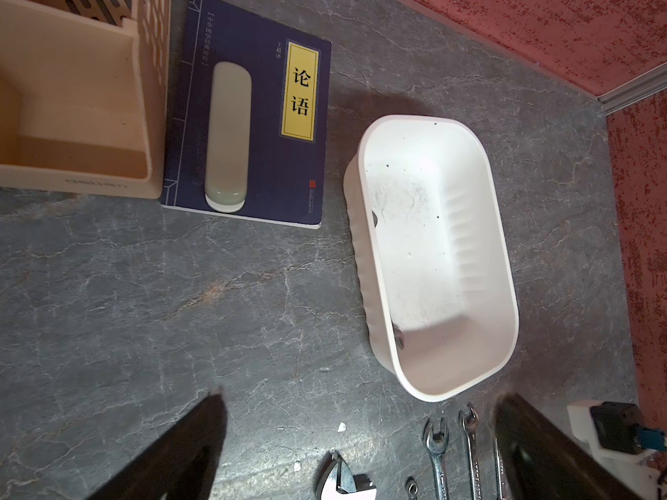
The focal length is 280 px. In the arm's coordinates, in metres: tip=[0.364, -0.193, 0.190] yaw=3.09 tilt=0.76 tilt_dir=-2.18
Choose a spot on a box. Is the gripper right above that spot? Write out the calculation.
Box: at (64, 77)
Spot straight below the gripper: (270, 338)
Offset right in the picture ≈ -0.142 m
Offset up in the picture ≈ 0.164 m
Picture right, in the arm's axes = (cos(yaw), sin(yaw)) = (cos(3.09), sin(3.09)) = (-0.999, 0.052)
Picture up, in the arm's axes = (-sin(yaw), cos(yaw)) = (-0.052, -0.999)
Move = offset right · picture right + offset up · picture up = -0.142 · (-0.999, 0.052) + 0.164 · (-0.052, -0.999) = (0.133, -0.171) m
New position = tip + move = (0.364, -0.193) + (0.133, -0.171) = (0.497, -0.364) m
Length of the move = √(0.133² + (-0.171)²) = 0.217 m
Lined up (within 0.02 m)? 0.217 ≥ 0.02, so no
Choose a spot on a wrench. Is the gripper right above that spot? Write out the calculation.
Wrench: at (437, 441)
Spot straight below the gripper: (270, 338)
Offset right in the picture ≈ 0.185 m
Offset up in the picture ≈ -0.118 m
Picture right, in the arm's axes = (cos(yaw), sin(yaw)) = (cos(3.09), sin(3.09)) = (-0.999, 0.052)
Picture up, in the arm's axes = (-sin(yaw), cos(yaw)) = (-0.052, -0.999)
Move = offset right · picture right + offset up · picture up = 0.185 · (-0.999, 0.052) + (-0.118) · (-0.052, -0.999) = (-0.179, 0.128) m
New position = tip + move = (0.364, -0.193) + (-0.179, 0.128) = (0.185, -0.065) m
Length of the move = √((-0.179)² + 0.128²) = 0.220 m
Lined up (within 0.02 m)? 0.220 ≥ 0.02, so no
